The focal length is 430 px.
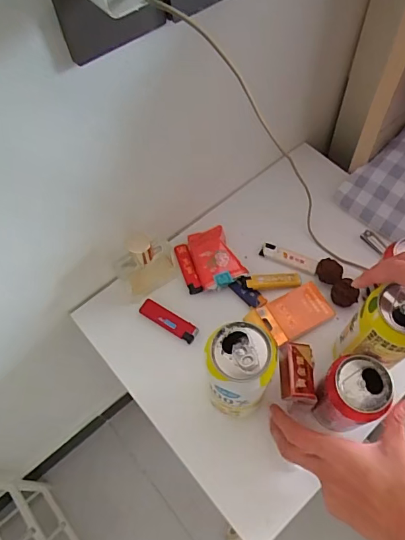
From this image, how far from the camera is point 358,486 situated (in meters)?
0.384

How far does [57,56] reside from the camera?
1.085ft

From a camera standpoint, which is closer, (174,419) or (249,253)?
(174,419)

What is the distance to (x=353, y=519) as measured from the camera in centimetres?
39.1

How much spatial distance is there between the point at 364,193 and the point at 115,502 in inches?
33.38

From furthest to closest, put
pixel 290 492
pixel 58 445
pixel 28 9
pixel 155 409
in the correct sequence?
1. pixel 58 445
2. pixel 155 409
3. pixel 290 492
4. pixel 28 9

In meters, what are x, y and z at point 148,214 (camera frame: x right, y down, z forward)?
(-0.070, -0.072, 0.558)

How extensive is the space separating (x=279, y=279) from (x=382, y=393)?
20.9 centimetres

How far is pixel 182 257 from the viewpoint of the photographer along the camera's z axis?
1.961 ft

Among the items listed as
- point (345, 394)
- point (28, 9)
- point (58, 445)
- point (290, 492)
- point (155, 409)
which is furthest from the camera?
point (58, 445)

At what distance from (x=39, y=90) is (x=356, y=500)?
478mm

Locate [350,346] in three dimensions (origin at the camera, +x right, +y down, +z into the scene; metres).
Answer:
(0.155, 0.080, 0.447)

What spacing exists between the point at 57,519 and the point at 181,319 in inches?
23.06

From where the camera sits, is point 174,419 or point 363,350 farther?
point 174,419

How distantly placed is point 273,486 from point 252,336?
0.198 meters

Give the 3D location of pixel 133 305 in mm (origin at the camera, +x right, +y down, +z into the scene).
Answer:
(-94, 49, 585)

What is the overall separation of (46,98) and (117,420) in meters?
0.745

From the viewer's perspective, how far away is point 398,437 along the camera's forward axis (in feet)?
1.359

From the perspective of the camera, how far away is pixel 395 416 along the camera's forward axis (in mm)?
435

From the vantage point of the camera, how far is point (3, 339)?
1.831 feet

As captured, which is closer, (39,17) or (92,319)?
(39,17)

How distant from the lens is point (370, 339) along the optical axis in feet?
1.332

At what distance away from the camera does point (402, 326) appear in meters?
0.380
